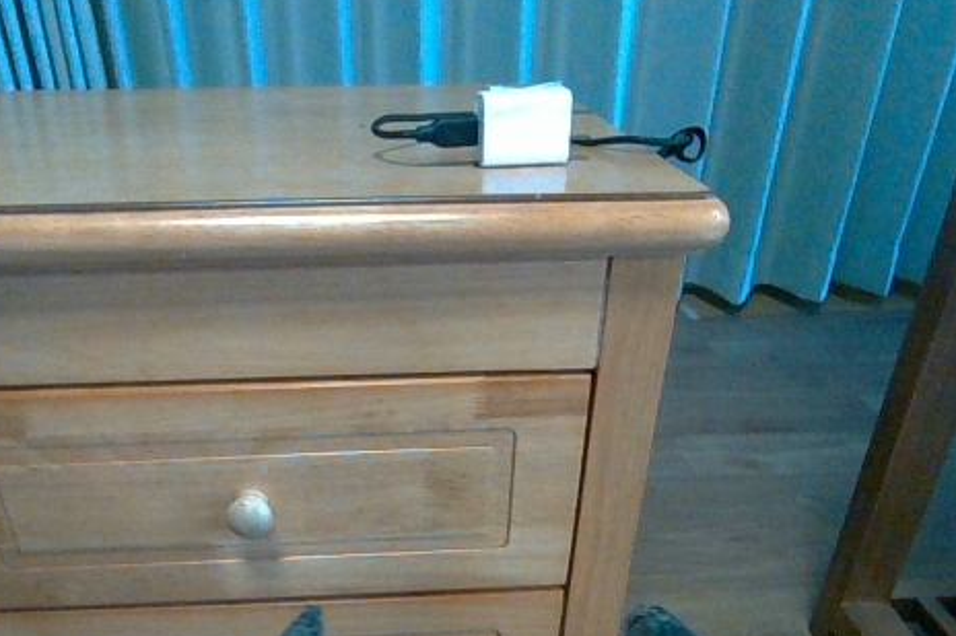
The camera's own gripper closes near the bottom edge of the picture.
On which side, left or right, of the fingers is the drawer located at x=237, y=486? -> Left.
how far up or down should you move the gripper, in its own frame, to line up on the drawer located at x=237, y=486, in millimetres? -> 180 millimetres down.
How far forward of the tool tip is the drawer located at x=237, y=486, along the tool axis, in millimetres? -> Approx. 306 millimetres.
